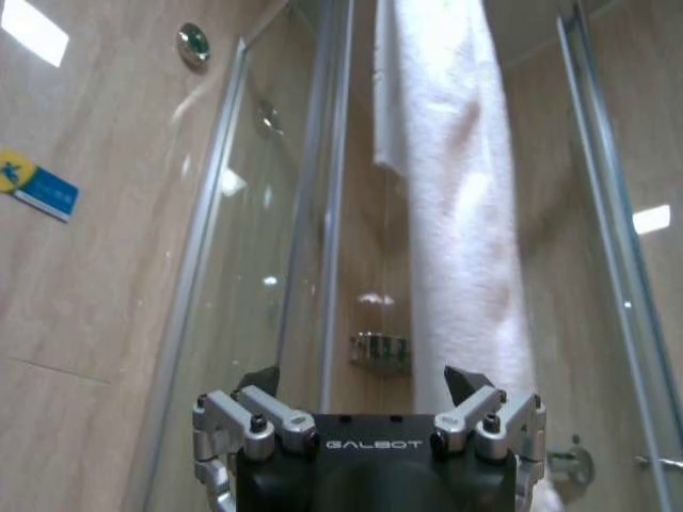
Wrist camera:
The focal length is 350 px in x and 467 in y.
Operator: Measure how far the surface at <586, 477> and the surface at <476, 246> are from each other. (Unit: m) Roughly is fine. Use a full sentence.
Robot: The distance separating the surface at <586, 477> and the surface at <476, 246> is roughly 0.89 metres.
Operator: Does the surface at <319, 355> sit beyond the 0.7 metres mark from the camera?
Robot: Nope.
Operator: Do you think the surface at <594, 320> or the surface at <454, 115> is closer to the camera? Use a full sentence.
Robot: Looking at the surface at <594, 320> and the surface at <454, 115>, what sits nearer the lens is the surface at <454, 115>.
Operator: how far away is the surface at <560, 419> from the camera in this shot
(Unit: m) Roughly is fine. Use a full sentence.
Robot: From where the picture was taken, the surface at <560, 419> is about 1.01 metres away.
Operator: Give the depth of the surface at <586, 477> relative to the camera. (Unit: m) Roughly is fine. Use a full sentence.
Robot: The depth of the surface at <586, 477> is 0.94 metres.
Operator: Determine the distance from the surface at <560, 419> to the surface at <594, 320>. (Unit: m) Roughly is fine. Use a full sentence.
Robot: The surface at <594, 320> lies at a distance from the surface at <560, 419> of about 0.24 metres.
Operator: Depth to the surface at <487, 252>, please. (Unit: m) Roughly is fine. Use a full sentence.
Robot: Seen from the camera, the surface at <487, 252> lies at a depth of 0.37 metres.
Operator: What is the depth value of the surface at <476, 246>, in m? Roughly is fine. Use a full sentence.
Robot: The distance between the camera and the surface at <476, 246> comes out to 0.37 metres.
